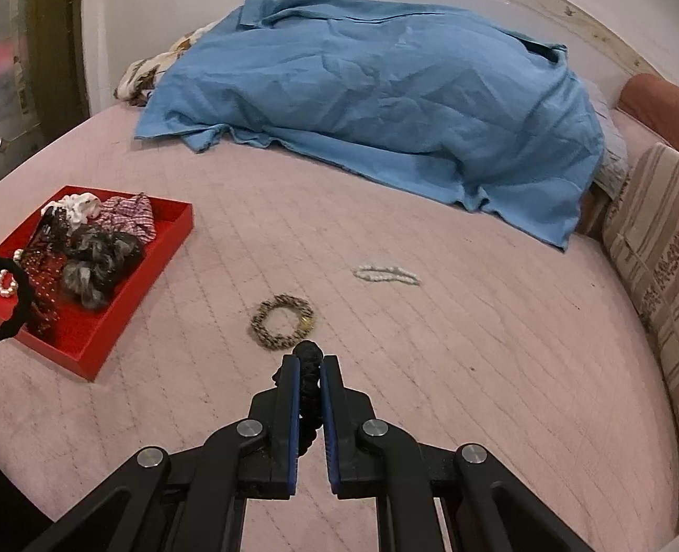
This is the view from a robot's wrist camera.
1. I want to know how far the spot at x=504, y=319 is from the camera.
367 mm
2. camera to the spot at x=498, y=66 distance pls
468 mm
3. The spot at x=171, y=242 — depth?
322 mm
4. does the camera sit more than 40 mm from the spot at x=376, y=485
(Y/N)
Y
5. Compared with the spot at x=150, y=54, is the spot at x=454, y=133 closer to the camera? (Y/N)
Y
6. So how far is the spot at x=504, y=319 from the spot at x=454, y=133?
349 mm
7. Distance from the spot at x=57, y=119 to the spot at x=150, y=54?
424 mm
